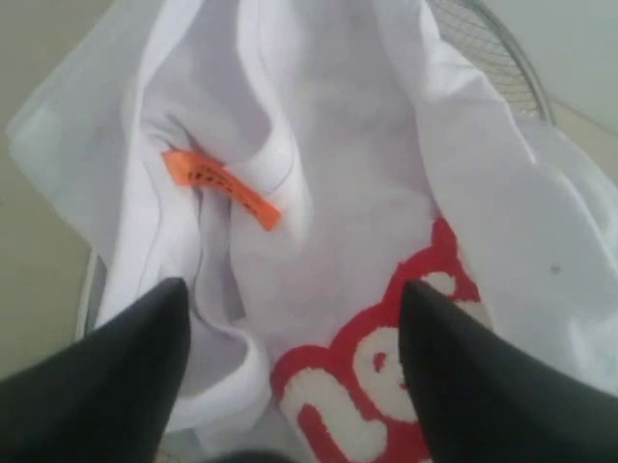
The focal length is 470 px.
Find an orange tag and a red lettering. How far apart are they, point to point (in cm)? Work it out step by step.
Orange tag: at (220, 188), depth: about 19.8 cm
Red lettering: at (386, 358), depth: about 21.3 cm
Gap in the image plane: about 10.4 cm
Depth gap = 21.3 - 19.8 = 1.5 cm
Total distance = sqrt(gap in the image plane^2 + depth gap^2) = sqrt(10.4^2 + 1.5^2) = 10.5 cm
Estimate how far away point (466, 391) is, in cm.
8.2
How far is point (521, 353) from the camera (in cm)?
8.3
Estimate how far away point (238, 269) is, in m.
0.210
